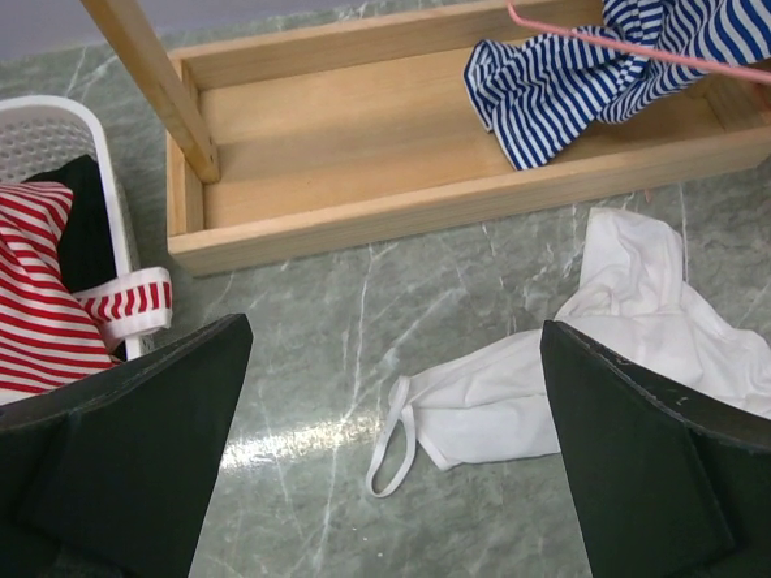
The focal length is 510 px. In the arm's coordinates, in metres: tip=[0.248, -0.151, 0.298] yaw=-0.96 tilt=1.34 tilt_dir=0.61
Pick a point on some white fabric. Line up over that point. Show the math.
White fabric: pixel (473, 409)
Spot straight below the gripper: (396, 450)
Error right in the image ≈ 0.060 m
Error up in the image ≈ 0.031 m
Image right, in the arm's axes = (cos(yaw), sin(yaw)) = (cos(-0.96), sin(-0.96)) = (0.574, -0.819)
Image up, in the arm's axes = (-sin(yaw), cos(yaw)) = (0.819, 0.574)
Move = error right × image right + error up × image up = 0.060 × (0.574, -0.819) + 0.031 × (0.819, 0.574) = (0.060, -0.031) m
New position = tip + move = (0.248, -0.151) + (0.060, -0.031) = (0.308, -0.182) m
Distance to move = √(0.060² + (-0.031)²) = 0.068 m
Lined up already (within 0.02 m)? 0.068 ≥ 0.02, so no
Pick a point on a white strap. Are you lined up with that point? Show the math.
White strap: pixel (400, 412)
Spot straight below the gripper: (396, 450)
Error right in the image ≈ 0.002 m
Error up in the image ≈ 0.024 m
Image right, in the arm's axes = (cos(yaw), sin(yaw)) = (cos(-0.96), sin(-0.96)) = (0.574, -0.819)
Image up, in the arm's axes = (-sin(yaw), cos(yaw)) = (0.819, 0.574)
Move = error right × image right + error up × image up = 0.002 × (0.574, -0.819) + 0.024 × (0.819, 0.574) = (0.021, 0.012) m
New position = tip + move = (0.248, -0.151) + (0.021, 0.012) = (0.269, -0.139) m
Distance to move = √(0.021² + 0.012²) = 0.024 m
Lined up (within 0.02 m)? 0.024 ≥ 0.02, so no
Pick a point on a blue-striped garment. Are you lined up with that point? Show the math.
Blue-striped garment: pixel (710, 5)
Spot straight below the gripper: (396, 450)
Error right in the image ≈ 0.191 m
Error up in the image ≈ 0.246 m
Image right, in the arm's axes = (cos(yaw), sin(yaw)) = (cos(-0.96), sin(-0.96)) = (0.574, -0.819)
Image up, in the arm's axes = (-sin(yaw), cos(yaw)) = (0.819, 0.574)
Move = error right × image right + error up × image up = 0.191 × (0.574, -0.819) + 0.246 × (0.819, 0.574) = (0.311, -0.015) m
New position = tip + move = (0.248, -0.151) + (0.311, -0.015) = (0.559, -0.166) m
Distance to move = √(0.311² + (-0.015)²) = 0.311 m
Lined up (within 0.02 m)? 0.311 ≥ 0.02, so no
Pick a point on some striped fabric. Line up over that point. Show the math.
Striped fabric: pixel (54, 344)
Spot straight below the gripper: (396, 450)
Error right in the image ≈ -0.214 m
Error up in the image ≈ 0.043 m
Image right, in the arm's axes = (cos(yaw), sin(yaw)) = (cos(-0.96), sin(-0.96)) = (0.574, -0.819)
Image up, in the arm's axes = (-sin(yaw), cos(yaw)) = (0.819, 0.574)
Move = error right × image right + error up × image up = -0.214 × (0.574, -0.819) + 0.043 × (0.819, 0.574) = (-0.088, 0.200) m
New position = tip + move = (0.248, -0.151) + (-0.088, 0.200) = (0.160, 0.049) m
Distance to move = √((-0.088)² + 0.200²) = 0.219 m
Lined up already (within 0.02 m)? 0.219 ≥ 0.02, so no
